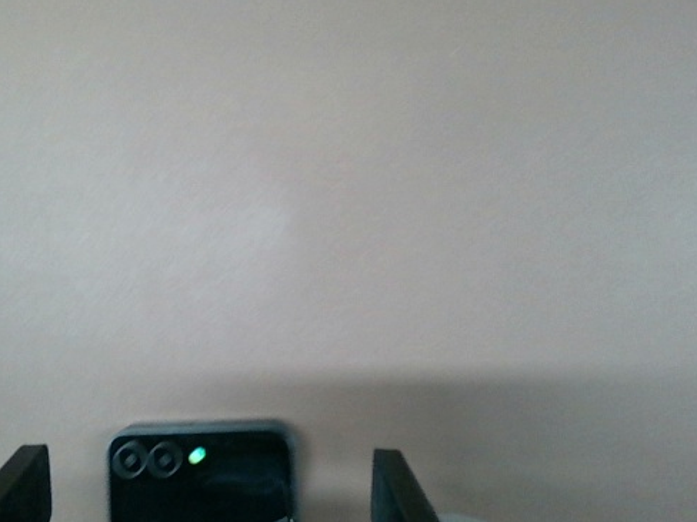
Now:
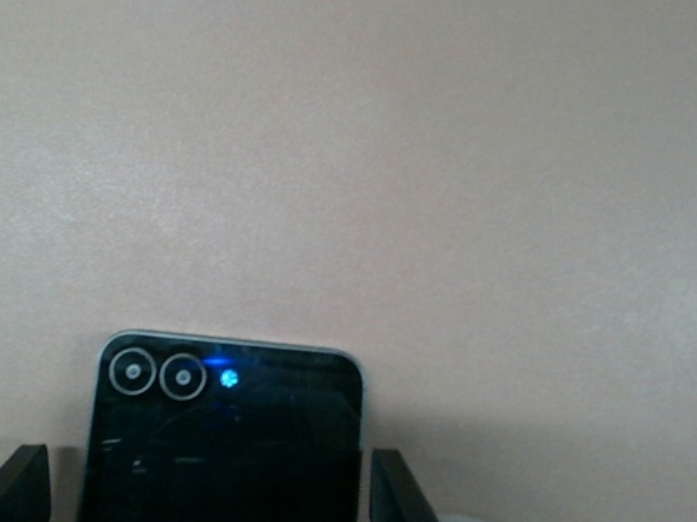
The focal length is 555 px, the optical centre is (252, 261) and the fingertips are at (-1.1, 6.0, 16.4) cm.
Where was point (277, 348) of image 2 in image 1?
[227, 431]
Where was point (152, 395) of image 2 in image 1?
[145, 476]
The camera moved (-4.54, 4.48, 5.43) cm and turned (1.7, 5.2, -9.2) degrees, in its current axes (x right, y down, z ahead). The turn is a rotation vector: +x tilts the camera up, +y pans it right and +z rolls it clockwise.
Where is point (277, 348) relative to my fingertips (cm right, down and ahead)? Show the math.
In image 1: (227, 431)
Lens distortion: small
With the camera's turn undone = (227, 431) rotated by (-1.7, -5.2, 9.2) degrees = (147, 441)
Parallax in x = 147 - 277 = -130 px
Pixels from centre = 147 - 252 = -105 px
Depth = (focal length * move right - pixels from centre * move ahead) / parallax = (555 * (-4.54) - (-105) * 5.43) / (-130) = (-2519.7 - (-570.15)) / (-130) = -1949.55 / (-130) = 15.0 cm
Right of the camera = (x - centre x) * depth / focal length = (277 - 252) * 15.0 / 555 = 0.7 cm
Down from the camera = (y - centre y) * depth / focal length = (348 - 261) * 15.0 / 555 = 2.4 cm
Offset = (right, down, depth) - fingertips = (0.7, 2.4, 15.0) - (-1.1, 6.0, 16.4) = (1.8, -3.6, -1.4) cm
If I closed now, would that point be between the fingertips? no
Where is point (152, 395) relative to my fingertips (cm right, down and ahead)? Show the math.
In image 1: (145, 476)
Lens distortion: small
With the camera's turn undone = (145, 476) rotated by (-1.7, -5.2, 9.2) degrees = (54, 476)
Parallax in x = 54 - 152 = -98 px
Pixels from centre = 54 - 252 = -198 px
Depth = (focal length * move right - pixels from centre * move ahead) / parallax = (555 * (-4.54) - (-198) * 5.43) / (-98) = (-2519.7 - (-1075.14)) / (-98) = -1444.56 / (-98) = 14.7 cm
Right of the camera = (x - centre x) * depth / focal length = (152 - 252) * 14.7 / 555 = -2.6 cm
Down from the camera = (y - centre y) * depth / focal length = (395 - 261) * 14.7 / 555 = 3.5 cm
Offset = (right, down, depth) - fingertips = (-2.6, 3.5, 14.7) - (-1.1, 6.0, 16.4) = (-1.5, -2.5, -1.7) cm
If I closed now, would that point be between the fingertips? no
